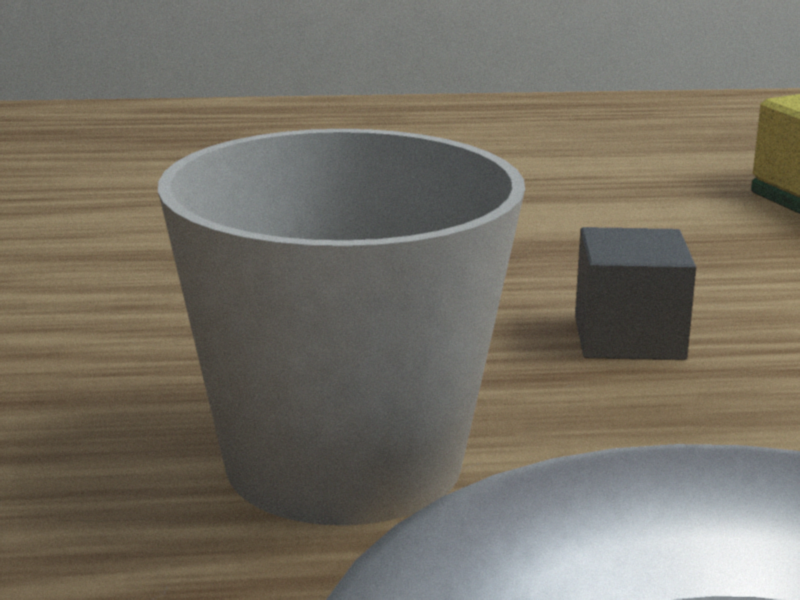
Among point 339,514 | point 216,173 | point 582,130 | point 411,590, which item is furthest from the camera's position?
point 582,130

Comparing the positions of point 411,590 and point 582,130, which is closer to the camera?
point 411,590

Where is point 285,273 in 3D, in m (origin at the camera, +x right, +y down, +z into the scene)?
(-0.025, -0.006, 0.310)

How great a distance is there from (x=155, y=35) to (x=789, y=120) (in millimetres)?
381

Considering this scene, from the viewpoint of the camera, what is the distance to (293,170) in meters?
0.382

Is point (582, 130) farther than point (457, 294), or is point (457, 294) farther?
point (582, 130)

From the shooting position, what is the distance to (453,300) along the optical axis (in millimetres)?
323

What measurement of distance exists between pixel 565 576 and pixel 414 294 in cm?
7.0

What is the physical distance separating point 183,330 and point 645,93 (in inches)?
13.91

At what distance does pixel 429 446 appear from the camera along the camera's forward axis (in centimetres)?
34.4

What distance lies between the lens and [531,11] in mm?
809

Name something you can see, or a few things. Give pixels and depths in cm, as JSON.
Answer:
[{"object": "cup", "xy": [340, 323], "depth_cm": 31.6}]

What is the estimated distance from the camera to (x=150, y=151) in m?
0.625

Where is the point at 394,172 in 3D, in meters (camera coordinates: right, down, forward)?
(-0.001, -0.034, 0.383)

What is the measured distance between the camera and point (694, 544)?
1.063 feet

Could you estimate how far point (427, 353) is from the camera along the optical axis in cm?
32.7

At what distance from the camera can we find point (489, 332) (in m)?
0.347

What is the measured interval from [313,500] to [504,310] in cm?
14.4
